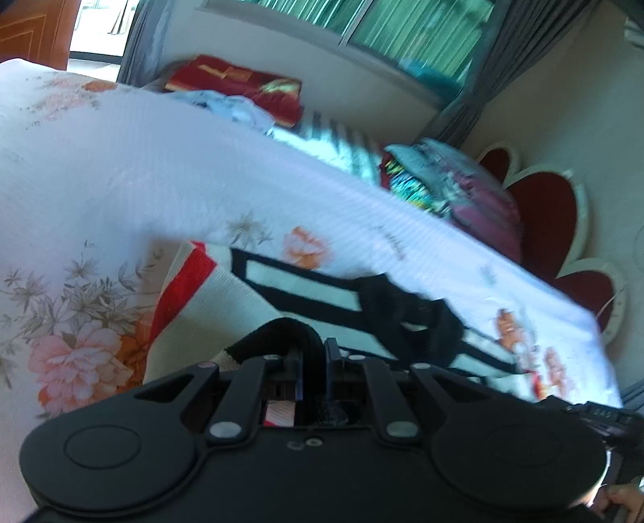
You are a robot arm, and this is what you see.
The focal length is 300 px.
Prompt: How far away does the spot at pixel (157,240) sit from the point where this was shot (inches)?
Response: 8.9 inches

Prompt: If I'm looking through this camera, how far away is the spot at pixel (518,375) (inches)?
Response: 12.4 inches

Prompt: Please report the distance between the lens and the spot at pixel (273,116). In inches, please.
Response: 44.1 inches

Prompt: How far away from the viewer does the spot at pixel (254,124) sit (inches)?
Response: 29.3 inches

Prompt: Estimate how far the spot at pixel (518,375) lies from the spot at pixel (405,433) in the physical scene. In inches, please.
Response: 14.7 inches

Prompt: If I'm looking through this camera, how far away is the spot at pixel (405,433) (inches)?
Response: 2.3 inches

